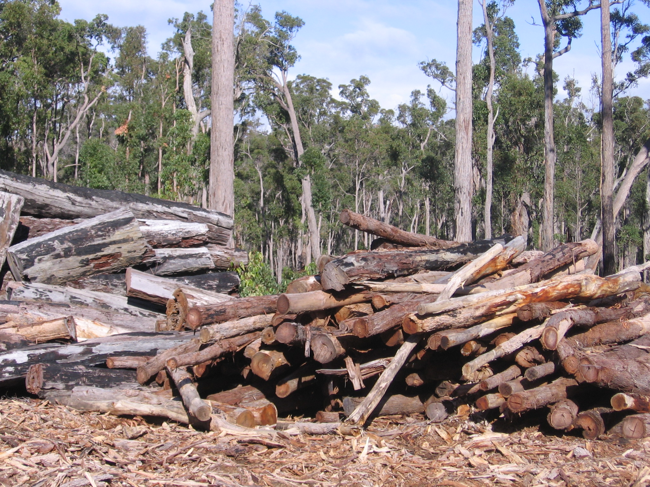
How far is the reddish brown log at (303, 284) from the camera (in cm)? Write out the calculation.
Edge pixels: (285, 292), (322, 286)
Actual span ≈ 35.2 cm
Apparent span = √((322 - 285)² + (292 - 286)²) = 37 px
Focal length ≈ 540 px
Distance = focal length × actual span / apparent span = 540 × 35.2 / 37 = 513.7 cm
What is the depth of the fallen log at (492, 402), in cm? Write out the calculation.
Edge pixels: (475, 405), (505, 398)
Actual span ≈ 26.8 cm
Apparent span = √((505 - 475)² + (405 - 398)²) = 31 px
Distance = focal length × actual span / apparent span = 540 × 26.8 / 31 = 466.8 cm
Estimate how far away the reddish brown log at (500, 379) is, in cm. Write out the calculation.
Edge pixels: (479, 388), (520, 368)
Actual span ≈ 40.0 cm
Apparent span = √((520 - 479)² + (388 - 368)²) = 46 px
Distance = focal length × actual span / apparent span = 540 × 40.0 / 46 = 469.6 cm
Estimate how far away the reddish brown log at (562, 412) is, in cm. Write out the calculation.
Edge pixels: (547, 414), (577, 414)
Actual span ≈ 24.0 cm
Apparent span = 577 - 547 = 30 px
Distance = focal length × actual span / apparent span = 540 × 24.0 / 30 = 432.0 cm
